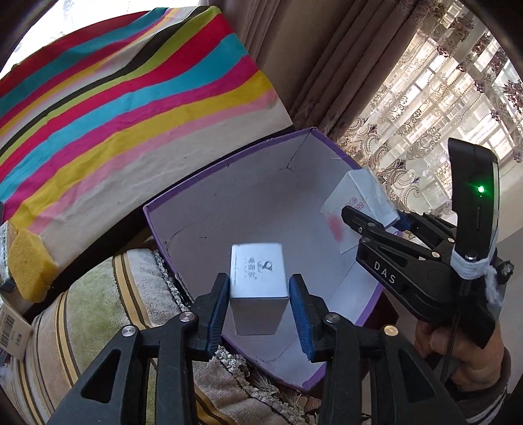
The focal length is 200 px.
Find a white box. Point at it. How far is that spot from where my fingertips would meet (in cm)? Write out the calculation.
Where the fingertips would meet: pixel (257, 279), depth: about 13.1 cm
White box: pixel (258, 282), depth: about 10.9 cm
Ahead = object depth - fingertip depth = 10.9 - 13.1 = -2.2 cm
Right of the fingertips: about 0.1 cm
Down from the fingertips: about -0.4 cm
Straight-line distance = sqrt(ahead^2 + right^2 + down^2) = sqrt((-2.2)^2 + 0.1^2 + (-0.4)^2) = 2.2 cm
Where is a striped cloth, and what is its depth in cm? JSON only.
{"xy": [129, 104], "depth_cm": 22.9}
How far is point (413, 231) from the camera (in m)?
0.159
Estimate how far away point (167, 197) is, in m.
0.186
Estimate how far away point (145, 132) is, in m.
0.213
